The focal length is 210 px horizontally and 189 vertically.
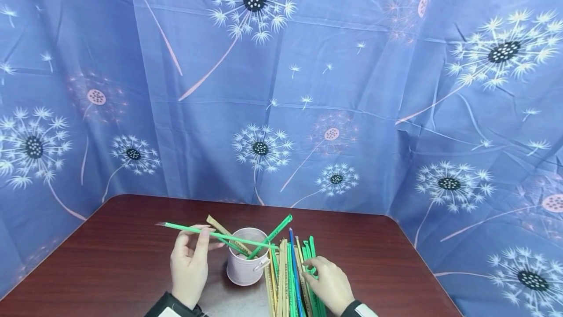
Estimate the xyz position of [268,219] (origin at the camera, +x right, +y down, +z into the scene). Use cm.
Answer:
(-3.4, 21.2, 65.8)

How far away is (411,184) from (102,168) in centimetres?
94.2

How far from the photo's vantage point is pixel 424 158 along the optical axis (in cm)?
59.9

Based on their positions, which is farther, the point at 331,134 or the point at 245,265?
the point at 331,134

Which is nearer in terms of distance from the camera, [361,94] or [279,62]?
[279,62]

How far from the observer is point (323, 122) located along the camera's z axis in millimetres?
569

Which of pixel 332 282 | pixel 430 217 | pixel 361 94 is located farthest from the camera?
pixel 430 217

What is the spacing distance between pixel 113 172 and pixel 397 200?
92.6 centimetres

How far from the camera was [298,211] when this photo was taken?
0.76 m

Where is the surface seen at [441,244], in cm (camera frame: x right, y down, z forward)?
(45.5, 26.7, 58.5)

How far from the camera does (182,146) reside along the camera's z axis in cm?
58.3

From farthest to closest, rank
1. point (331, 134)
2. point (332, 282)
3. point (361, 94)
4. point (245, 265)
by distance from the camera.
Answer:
1. point (331, 134)
2. point (361, 94)
3. point (245, 265)
4. point (332, 282)

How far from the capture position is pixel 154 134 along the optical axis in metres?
0.57

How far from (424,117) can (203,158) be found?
2.065ft

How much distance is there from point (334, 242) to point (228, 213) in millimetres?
348

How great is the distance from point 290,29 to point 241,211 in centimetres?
58.0

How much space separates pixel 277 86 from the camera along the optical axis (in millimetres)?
494

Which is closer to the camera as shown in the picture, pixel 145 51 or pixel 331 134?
pixel 145 51

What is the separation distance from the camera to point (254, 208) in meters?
0.74

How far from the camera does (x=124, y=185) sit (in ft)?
2.15

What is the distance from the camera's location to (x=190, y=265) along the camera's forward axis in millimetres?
321

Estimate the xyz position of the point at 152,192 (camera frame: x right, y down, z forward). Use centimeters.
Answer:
(-41.5, 12.4, 68.5)

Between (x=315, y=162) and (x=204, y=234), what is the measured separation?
39.4 cm
